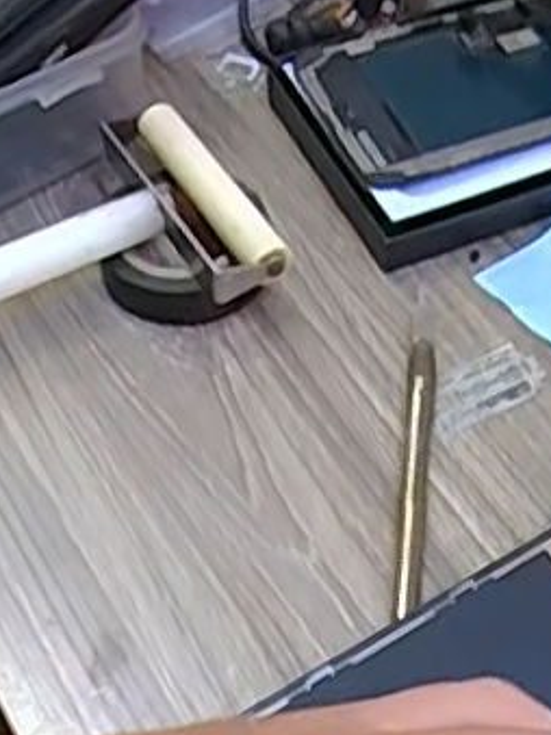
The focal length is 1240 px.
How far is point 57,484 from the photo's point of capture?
0.37 metres

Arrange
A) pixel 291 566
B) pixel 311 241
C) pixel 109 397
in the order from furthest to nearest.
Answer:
pixel 311 241
pixel 109 397
pixel 291 566

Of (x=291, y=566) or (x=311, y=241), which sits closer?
(x=291, y=566)

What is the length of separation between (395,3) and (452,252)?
126 millimetres

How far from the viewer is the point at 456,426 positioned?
0.39 m

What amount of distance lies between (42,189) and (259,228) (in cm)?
10.1

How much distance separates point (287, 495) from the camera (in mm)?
372

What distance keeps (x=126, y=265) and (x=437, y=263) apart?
0.348 feet

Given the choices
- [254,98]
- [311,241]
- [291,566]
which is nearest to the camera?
[291,566]

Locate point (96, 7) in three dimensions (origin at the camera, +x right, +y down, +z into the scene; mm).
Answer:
(-59, -118, 422)

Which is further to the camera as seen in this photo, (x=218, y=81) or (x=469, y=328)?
(x=218, y=81)

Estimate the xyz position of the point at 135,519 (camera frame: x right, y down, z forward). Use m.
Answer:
(-0.041, 0.045, 0.366)

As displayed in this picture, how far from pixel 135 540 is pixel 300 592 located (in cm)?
5.1

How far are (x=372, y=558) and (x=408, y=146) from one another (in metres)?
0.16

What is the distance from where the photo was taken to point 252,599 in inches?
13.82

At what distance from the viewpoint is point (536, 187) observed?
430mm

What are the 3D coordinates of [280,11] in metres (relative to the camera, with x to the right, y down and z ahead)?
(0.002, -0.142, 0.515)

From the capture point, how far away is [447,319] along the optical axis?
0.42 m

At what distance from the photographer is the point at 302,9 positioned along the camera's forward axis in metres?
0.51

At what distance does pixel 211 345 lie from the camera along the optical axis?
16.21 inches

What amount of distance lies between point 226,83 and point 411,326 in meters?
0.14

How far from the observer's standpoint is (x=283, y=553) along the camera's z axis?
35.9 cm

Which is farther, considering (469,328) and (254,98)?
(254,98)
